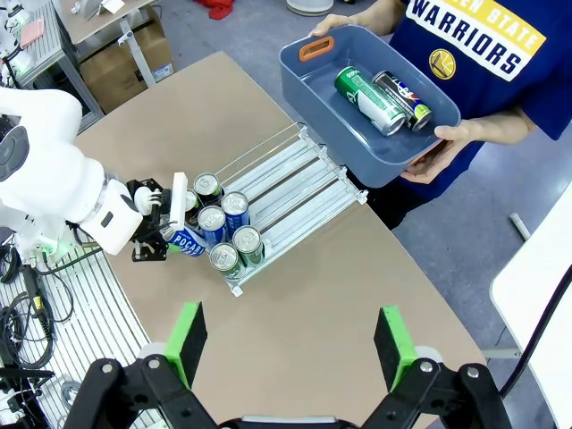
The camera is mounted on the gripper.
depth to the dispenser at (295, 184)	76.7 centimeters
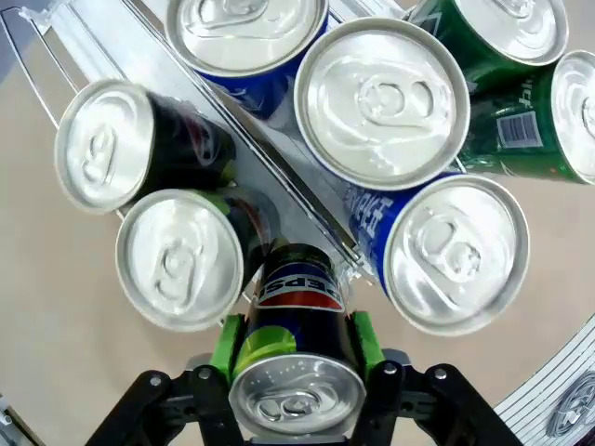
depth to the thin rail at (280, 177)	23.2 centimeters
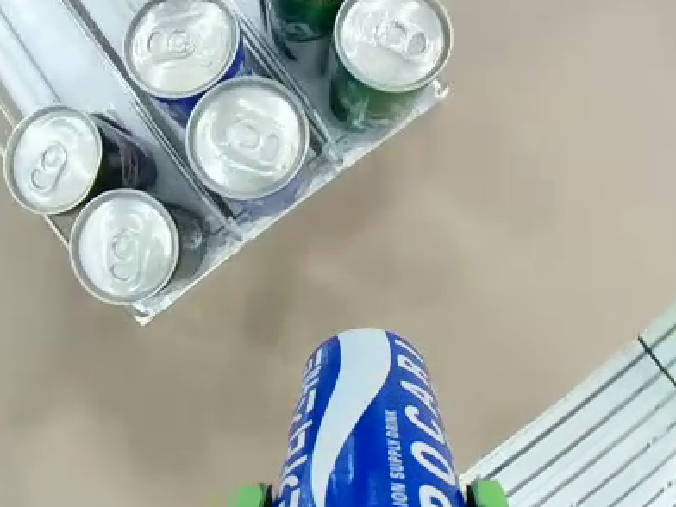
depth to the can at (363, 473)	12.7 centimeters
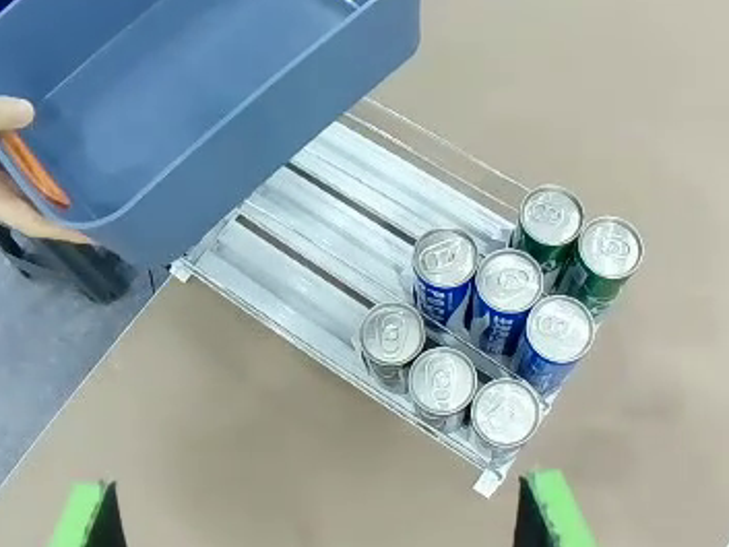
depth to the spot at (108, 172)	51.6 centimeters
